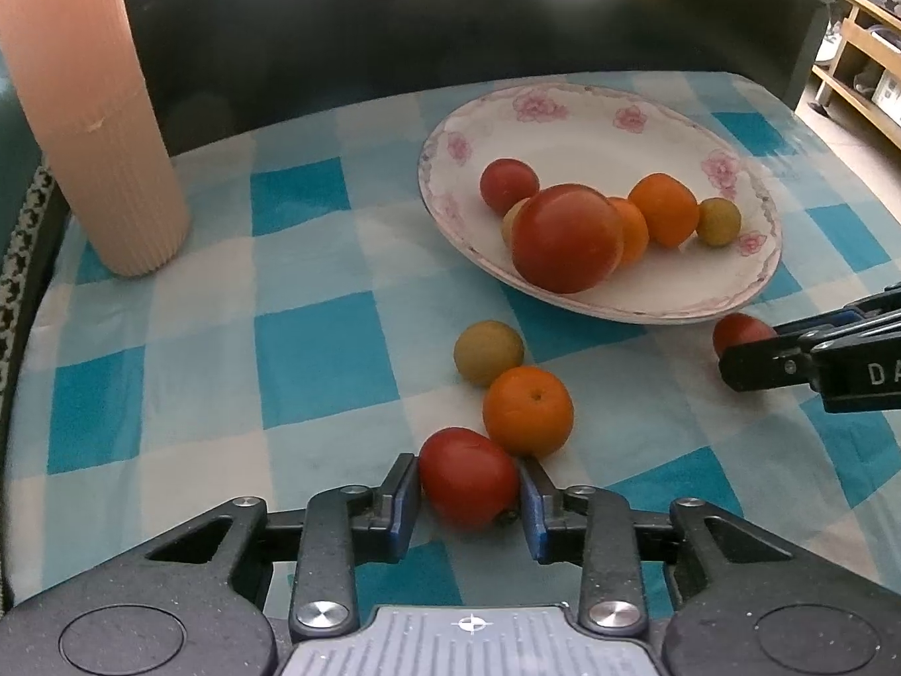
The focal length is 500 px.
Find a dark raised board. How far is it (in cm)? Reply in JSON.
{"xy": [473, 6], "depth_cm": 25.8}
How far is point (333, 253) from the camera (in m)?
0.226
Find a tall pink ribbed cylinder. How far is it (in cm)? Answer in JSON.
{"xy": [86, 106], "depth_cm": 13.3}
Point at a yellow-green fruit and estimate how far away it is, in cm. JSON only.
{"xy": [488, 352], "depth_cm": 17.9}
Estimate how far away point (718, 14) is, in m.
0.293
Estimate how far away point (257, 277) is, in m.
0.217
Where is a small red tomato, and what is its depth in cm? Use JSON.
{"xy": [468, 478], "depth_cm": 13.6}
